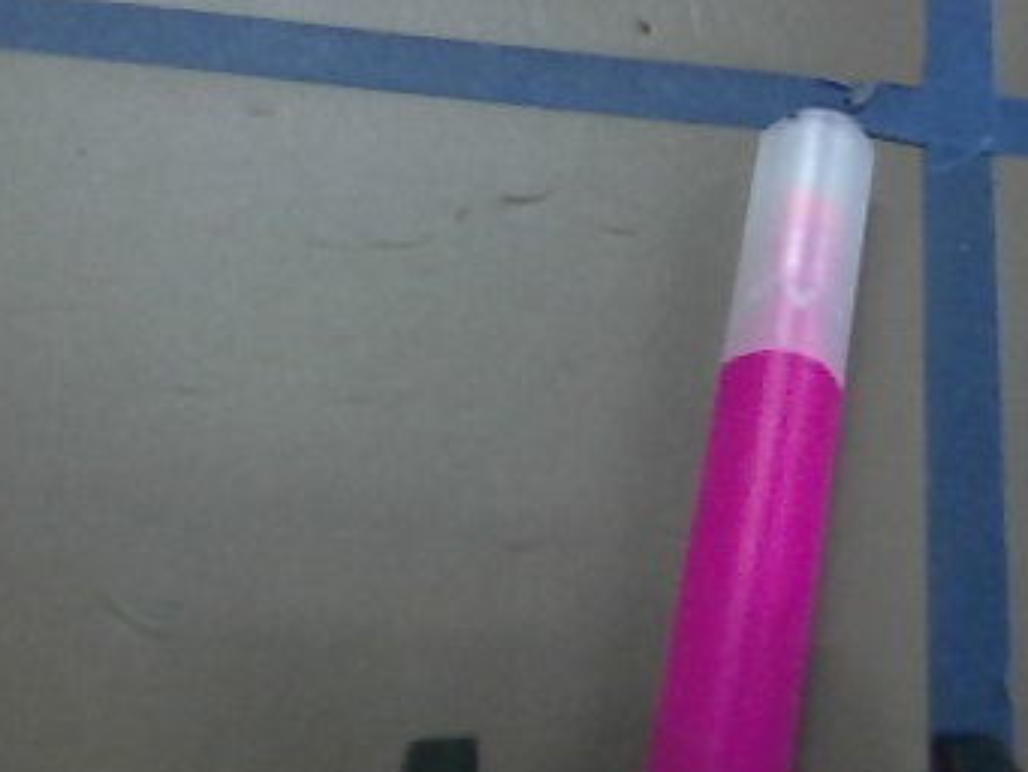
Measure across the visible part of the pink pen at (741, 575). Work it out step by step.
Physical span ≈ 1.5 cm
Opposite edges: (686, 568), (814, 586)
Span in the image = √((814 - 686)² + (586 - 568)²) = 129 px
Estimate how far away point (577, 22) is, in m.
0.207
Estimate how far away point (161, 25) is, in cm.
20.3
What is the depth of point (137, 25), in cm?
20.3
